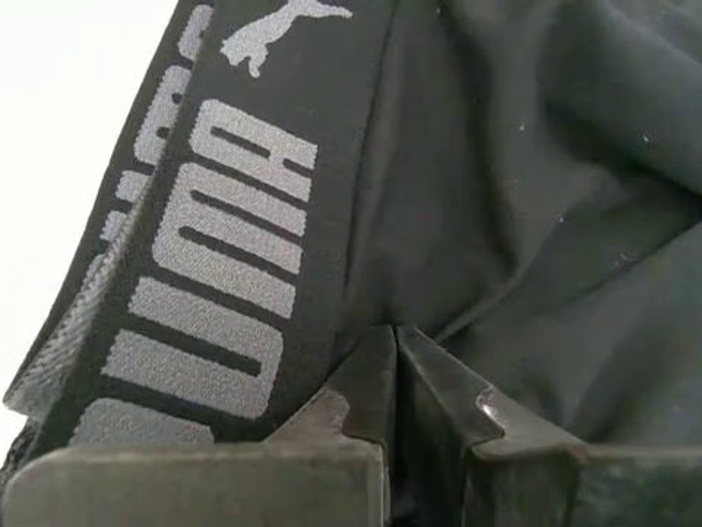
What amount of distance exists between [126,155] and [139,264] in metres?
0.026

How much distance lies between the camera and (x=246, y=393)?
0.328 feet

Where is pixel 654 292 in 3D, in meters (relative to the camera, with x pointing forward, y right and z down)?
(0.151, 0.097, 0.009)

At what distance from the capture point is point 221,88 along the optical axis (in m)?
0.113

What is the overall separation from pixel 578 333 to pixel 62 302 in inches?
5.29

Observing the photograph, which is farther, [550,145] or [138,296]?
[550,145]

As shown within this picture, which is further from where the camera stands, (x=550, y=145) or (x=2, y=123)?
(x=550, y=145)

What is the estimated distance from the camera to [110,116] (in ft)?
0.347

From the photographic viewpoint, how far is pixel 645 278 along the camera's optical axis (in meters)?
0.152

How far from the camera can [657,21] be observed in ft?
0.523

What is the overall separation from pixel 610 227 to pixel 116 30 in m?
0.150

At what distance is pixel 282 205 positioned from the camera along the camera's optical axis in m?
0.112

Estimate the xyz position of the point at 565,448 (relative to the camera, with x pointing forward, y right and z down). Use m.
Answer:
(0.036, 0.017, 0.014)

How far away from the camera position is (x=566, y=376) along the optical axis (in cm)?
13.4

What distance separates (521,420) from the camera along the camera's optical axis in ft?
0.209

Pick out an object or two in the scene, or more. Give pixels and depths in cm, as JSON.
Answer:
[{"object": "waistband", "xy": [318, 275], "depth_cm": 11.1}]
